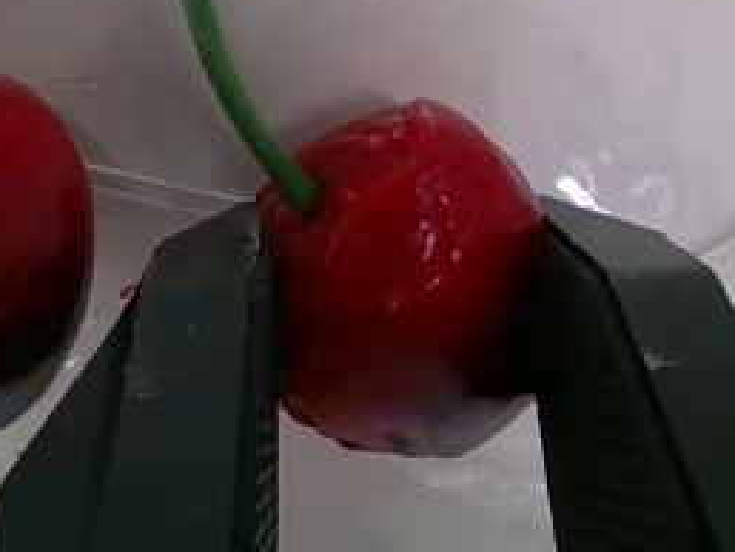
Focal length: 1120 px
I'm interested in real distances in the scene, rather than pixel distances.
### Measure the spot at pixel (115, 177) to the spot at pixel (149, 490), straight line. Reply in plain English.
The vector from the spot at pixel (115, 177) to the spot at pixel (149, 490) has a length of 47 mm.

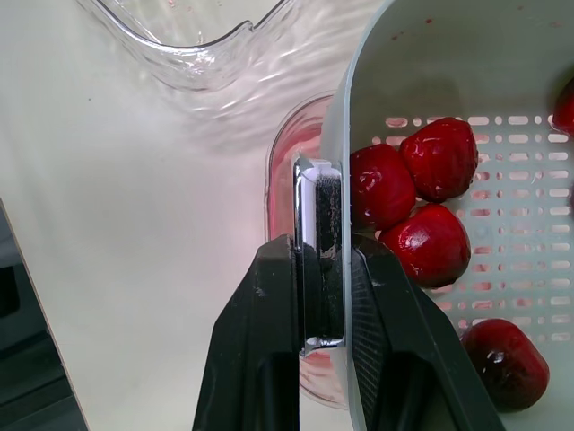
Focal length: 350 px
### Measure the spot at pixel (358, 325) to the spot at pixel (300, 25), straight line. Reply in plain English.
The vector from the spot at pixel (358, 325) to the spot at pixel (300, 25) has a length of 216 mm.

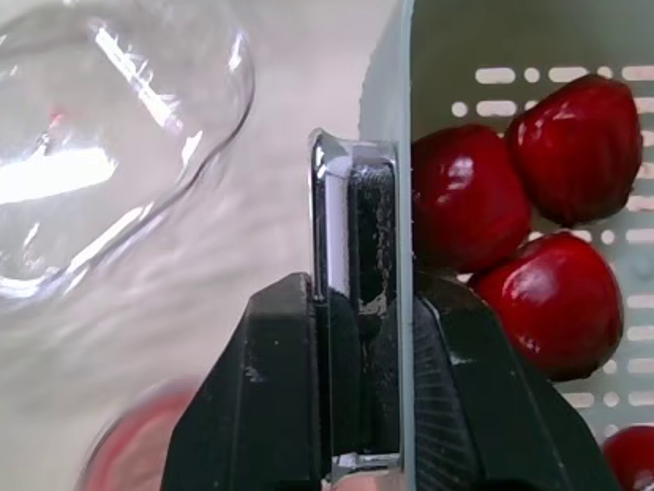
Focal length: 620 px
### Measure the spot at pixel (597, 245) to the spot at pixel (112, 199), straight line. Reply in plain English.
The vector from the spot at pixel (597, 245) to the spot at pixel (112, 199) has a length of 211 mm.

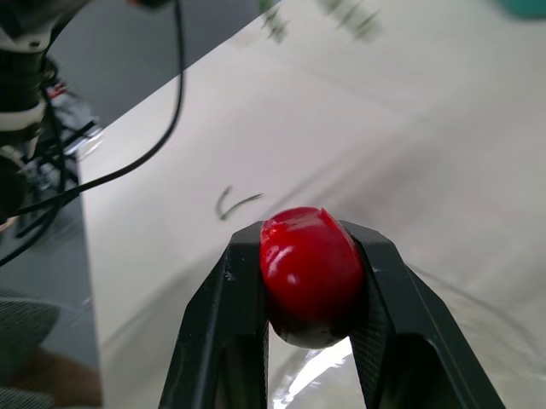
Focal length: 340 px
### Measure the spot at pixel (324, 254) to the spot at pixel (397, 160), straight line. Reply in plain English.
The vector from the spot at pixel (324, 254) to the spot at pixel (397, 160) has a length of 276 mm.

